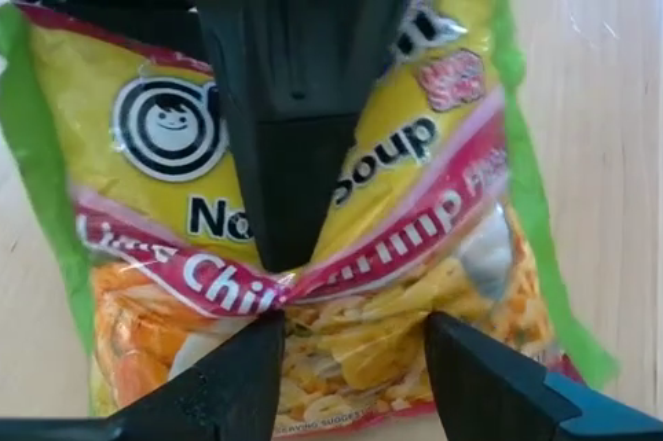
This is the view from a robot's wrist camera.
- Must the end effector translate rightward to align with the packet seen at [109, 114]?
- Nope.
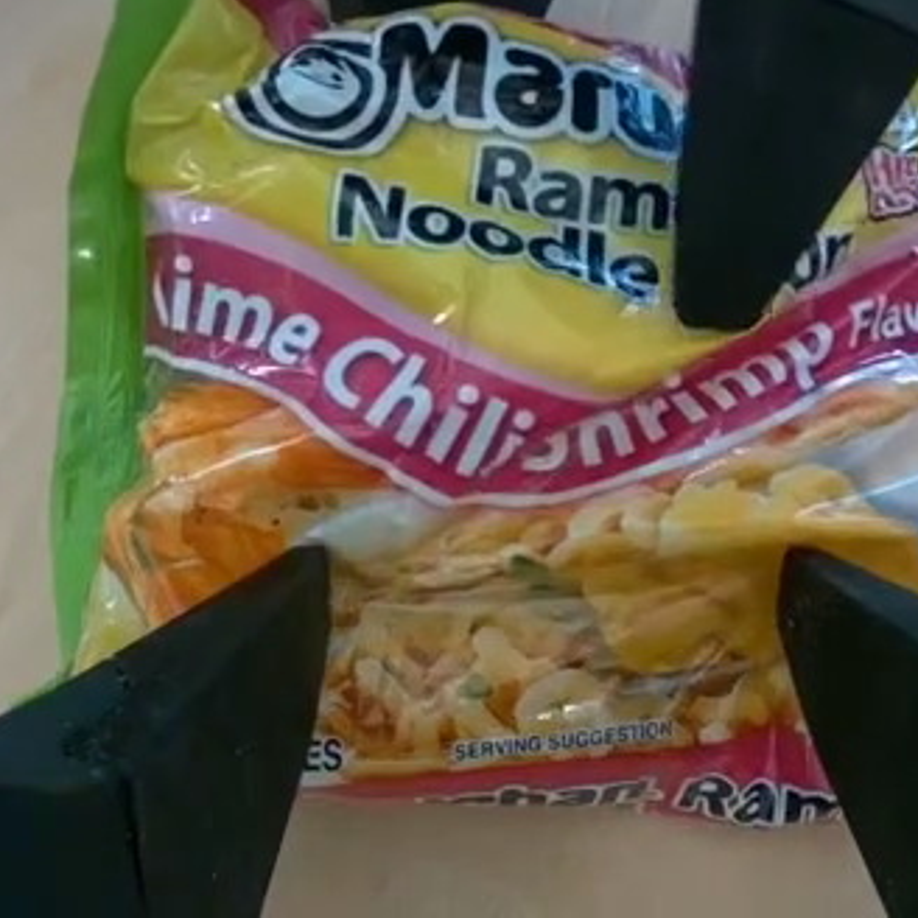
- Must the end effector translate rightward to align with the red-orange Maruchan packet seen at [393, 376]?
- Nope.
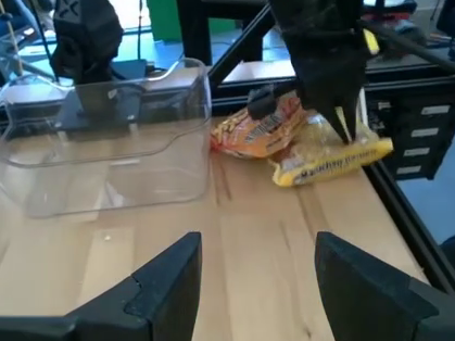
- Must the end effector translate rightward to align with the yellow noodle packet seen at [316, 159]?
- Yep.
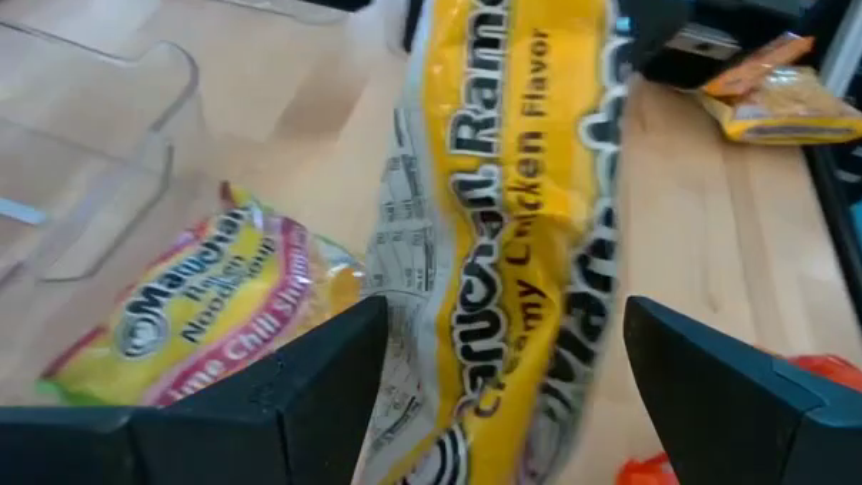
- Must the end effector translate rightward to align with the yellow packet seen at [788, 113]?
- Yep.
